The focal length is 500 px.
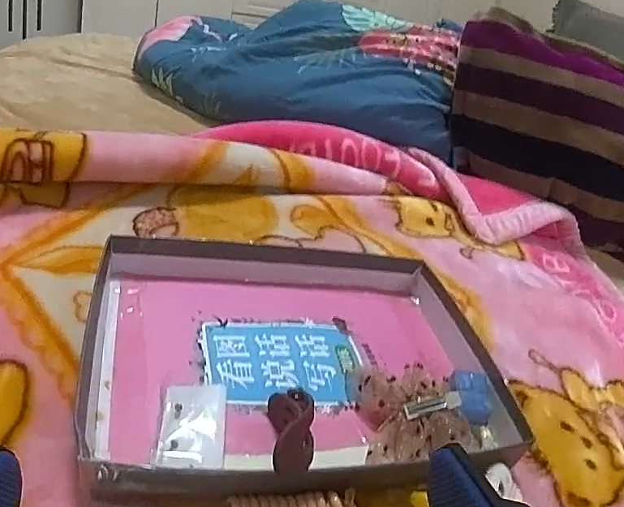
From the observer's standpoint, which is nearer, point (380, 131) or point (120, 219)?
point (120, 219)

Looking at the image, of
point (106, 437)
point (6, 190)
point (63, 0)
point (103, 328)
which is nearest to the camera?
point (106, 437)

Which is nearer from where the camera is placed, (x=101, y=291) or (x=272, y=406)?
(x=272, y=406)

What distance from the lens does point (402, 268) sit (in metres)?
0.494

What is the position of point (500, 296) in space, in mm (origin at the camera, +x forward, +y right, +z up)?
(540, 215, -43)

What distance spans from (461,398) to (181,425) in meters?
0.204

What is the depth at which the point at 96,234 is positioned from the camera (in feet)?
1.499

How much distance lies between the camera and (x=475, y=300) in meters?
0.525

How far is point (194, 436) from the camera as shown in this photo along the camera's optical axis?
0.911 feet

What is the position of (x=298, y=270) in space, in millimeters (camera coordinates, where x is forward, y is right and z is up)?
(463, -13, -16)

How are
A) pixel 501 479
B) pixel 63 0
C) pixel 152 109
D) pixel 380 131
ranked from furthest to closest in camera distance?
pixel 63 0
pixel 152 109
pixel 380 131
pixel 501 479

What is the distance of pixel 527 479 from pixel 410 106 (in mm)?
553

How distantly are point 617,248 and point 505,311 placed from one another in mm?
432

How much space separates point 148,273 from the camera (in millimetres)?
419

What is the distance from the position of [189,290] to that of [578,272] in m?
0.555

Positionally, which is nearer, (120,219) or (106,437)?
(106,437)

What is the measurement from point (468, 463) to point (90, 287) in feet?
1.200

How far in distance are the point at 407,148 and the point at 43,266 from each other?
21.22 inches

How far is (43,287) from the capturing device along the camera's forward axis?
1.212 feet

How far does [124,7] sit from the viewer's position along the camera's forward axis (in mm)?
2293

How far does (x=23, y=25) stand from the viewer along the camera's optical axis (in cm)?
258.9

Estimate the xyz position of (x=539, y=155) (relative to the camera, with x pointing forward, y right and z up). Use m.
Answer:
(0.700, 0.350, 0.155)

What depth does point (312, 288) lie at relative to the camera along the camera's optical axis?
46.8cm
